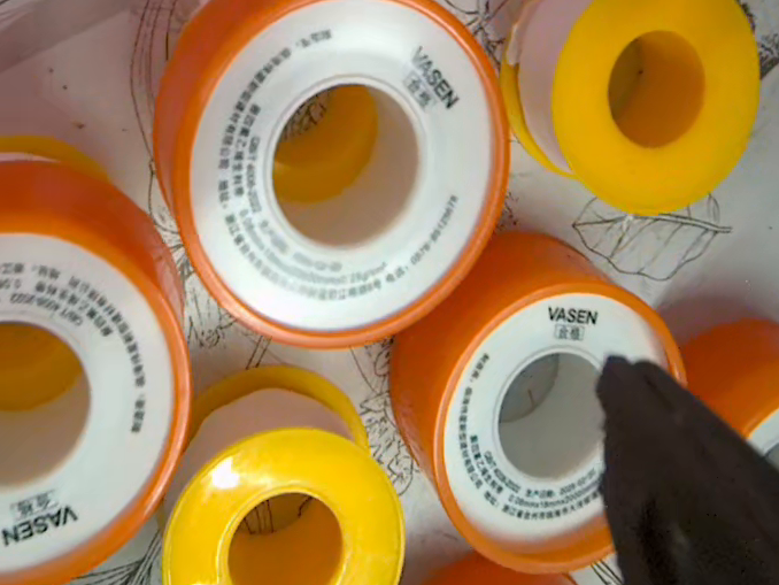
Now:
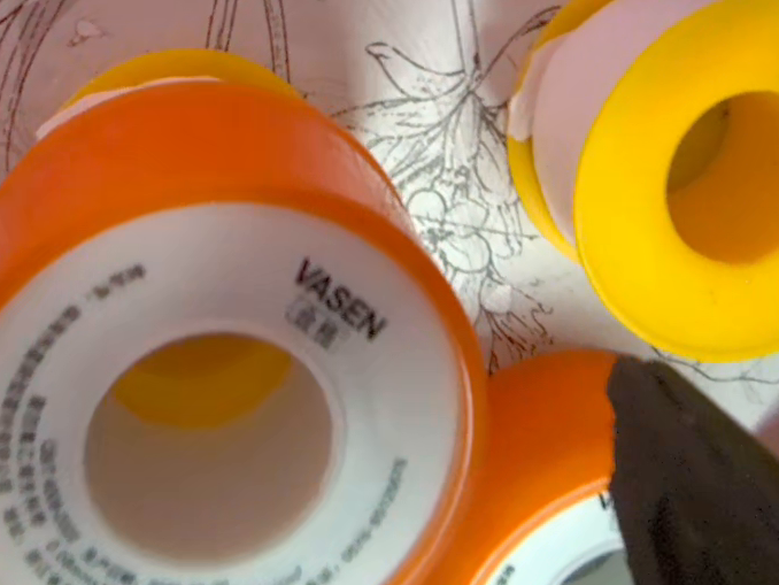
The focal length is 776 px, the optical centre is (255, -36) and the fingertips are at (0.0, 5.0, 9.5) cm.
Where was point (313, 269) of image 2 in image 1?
[423, 54]
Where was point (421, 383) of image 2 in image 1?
[471, 145]
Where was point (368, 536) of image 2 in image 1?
[428, 247]
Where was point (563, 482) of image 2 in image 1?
[528, 288]
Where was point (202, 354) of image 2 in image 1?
[330, 132]
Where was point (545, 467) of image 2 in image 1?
[515, 280]
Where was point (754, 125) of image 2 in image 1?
[661, 66]
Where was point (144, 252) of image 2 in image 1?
[332, 22]
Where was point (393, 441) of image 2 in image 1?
[451, 183]
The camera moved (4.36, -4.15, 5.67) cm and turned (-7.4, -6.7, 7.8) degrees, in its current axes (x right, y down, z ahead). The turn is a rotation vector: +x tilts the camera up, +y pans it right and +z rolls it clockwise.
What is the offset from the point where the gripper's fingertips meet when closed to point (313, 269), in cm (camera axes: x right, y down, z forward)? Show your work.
In image 1: (423, 54)
Lens distortion: small
Without the rotation = (423, 54) rotated by (7.4, 6.7, -7.8) degrees = (524, -76)
Parallax in y = -76 − 269 = -345 px
Pixels from centre = -76 − (-36) = -40 px
Depth = (focal length × move down − pixels from centre × move ahead) ÷ parallax = (776 × (-4.15) − (-40) × 5.67) ÷ (-345) = (-3220.4 − (-226.8)) ÷ (-345) = -2993.6 ÷ (-345) = 8.7 cm
Right of the camera ≈ 0.6 cm
Down from the camera ≈ 3.2 cm
From the fingertips = (right, down, depth) − fingertips = (0.6, 3.2, 8.7) − (0.0, 5.0, 9.5) = (0.6, -1.8, -0.8) cm
Would the fingertips close on that exact spot? no
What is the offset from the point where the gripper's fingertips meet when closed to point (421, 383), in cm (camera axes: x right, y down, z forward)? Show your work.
In image 1: (471, 145)
Lens distortion: small
Without the rotation = (471, 145) rotated by (7.4, 6.7, -7.8) degrees = (584, 10)
Parallax in y = 10 − 383 = -373 px
Pixels from centre = 10 − (-36) = 46 px
Depth = (focal length × move down − pixels from centre × move ahead) ÷ parallax = (776 × (-4.15) − 46 × 5.67) ÷ (-373) = (-3220.4 − 260.82) ÷ (-373) = -3481.22 ÷ (-373) = 9.3 cm
Right of the camera ≈ 2.0 cm
Down from the camera ≈ 4.7 cm
From the fingertips = (right, down, depth) − fingertips = (2.0, 4.7, 9.3) − (0.0, 5.0, 9.5) = (2.0, -0.3, -0.2) cm
Would the fingertips close on that exact spot? yes
